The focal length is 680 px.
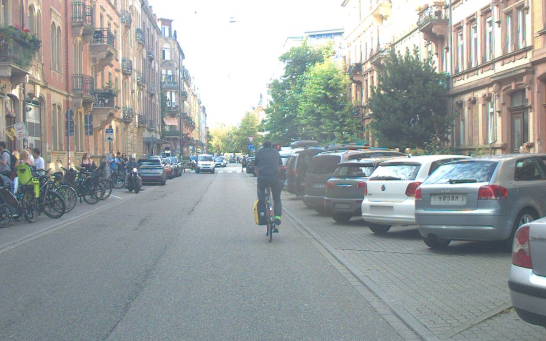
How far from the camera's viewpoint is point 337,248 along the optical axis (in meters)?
11.7

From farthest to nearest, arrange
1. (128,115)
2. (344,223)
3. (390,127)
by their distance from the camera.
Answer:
(128,115), (390,127), (344,223)

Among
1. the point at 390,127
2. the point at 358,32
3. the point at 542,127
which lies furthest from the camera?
the point at 358,32

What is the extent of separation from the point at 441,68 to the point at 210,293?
1309 inches

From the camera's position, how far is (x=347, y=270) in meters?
9.46

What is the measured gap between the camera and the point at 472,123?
34319 mm

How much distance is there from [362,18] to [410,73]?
2670 centimetres

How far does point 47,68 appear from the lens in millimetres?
30007

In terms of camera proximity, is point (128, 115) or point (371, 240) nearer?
point (371, 240)

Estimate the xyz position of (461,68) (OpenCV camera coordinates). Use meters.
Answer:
(9.85, -5.12, 36.38)

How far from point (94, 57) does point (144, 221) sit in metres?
24.9

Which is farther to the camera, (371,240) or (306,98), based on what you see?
(306,98)

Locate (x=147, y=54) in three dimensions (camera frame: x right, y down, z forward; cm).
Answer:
(-1259, -1111, 6780)

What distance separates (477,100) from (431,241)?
2450 centimetres

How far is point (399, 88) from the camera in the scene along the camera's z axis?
36136 millimetres

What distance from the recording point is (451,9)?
36847 millimetres

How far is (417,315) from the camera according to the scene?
266 inches

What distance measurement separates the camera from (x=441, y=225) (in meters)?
10.5

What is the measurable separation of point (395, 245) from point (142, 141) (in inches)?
2124

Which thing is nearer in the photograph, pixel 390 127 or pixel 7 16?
pixel 7 16

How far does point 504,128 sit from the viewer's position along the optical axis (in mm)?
30231

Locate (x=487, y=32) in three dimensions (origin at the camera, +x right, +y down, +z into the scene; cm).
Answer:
(1001, -614, 3251)

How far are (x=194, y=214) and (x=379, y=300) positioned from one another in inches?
449
